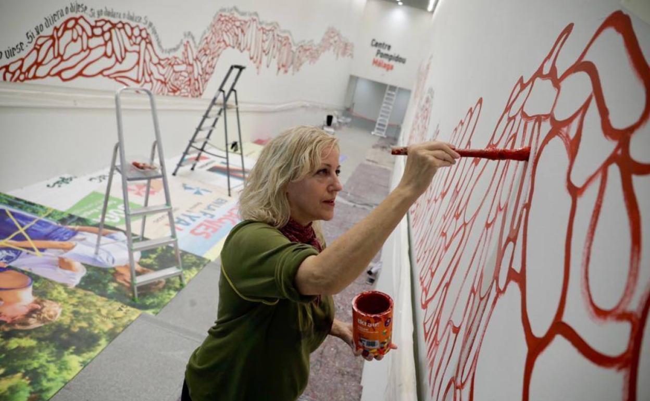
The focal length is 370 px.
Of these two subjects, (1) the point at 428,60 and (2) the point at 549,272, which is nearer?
(2) the point at 549,272

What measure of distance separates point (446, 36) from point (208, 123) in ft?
14.2

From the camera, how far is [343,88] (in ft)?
48.5

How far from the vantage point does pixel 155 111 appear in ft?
9.90

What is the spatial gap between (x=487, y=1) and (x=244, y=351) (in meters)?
1.99

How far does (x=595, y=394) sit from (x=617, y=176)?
292mm

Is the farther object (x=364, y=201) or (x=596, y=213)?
(x=364, y=201)

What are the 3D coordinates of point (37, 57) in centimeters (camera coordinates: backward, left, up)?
(-335, 261, 130)

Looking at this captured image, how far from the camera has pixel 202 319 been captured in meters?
2.75

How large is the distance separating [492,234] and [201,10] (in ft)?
17.9

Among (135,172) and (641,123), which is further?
(135,172)

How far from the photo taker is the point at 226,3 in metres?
5.66

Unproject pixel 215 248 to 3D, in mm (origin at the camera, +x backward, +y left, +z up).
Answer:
(-3709, 1097, -485)

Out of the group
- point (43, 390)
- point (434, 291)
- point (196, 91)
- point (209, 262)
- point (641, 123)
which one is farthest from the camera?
point (196, 91)

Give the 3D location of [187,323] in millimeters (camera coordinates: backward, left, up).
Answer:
(-2678, 1000, -891)

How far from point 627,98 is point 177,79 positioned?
5.51 metres

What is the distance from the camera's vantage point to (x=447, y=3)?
4871mm

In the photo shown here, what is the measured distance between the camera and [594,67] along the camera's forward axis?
665 millimetres

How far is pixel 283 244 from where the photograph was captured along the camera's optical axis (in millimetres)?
925

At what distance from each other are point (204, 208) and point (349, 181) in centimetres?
346

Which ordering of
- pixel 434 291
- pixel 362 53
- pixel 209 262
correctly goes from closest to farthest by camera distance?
pixel 434 291, pixel 209 262, pixel 362 53

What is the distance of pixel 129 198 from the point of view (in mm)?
4145

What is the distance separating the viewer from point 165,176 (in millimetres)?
3045
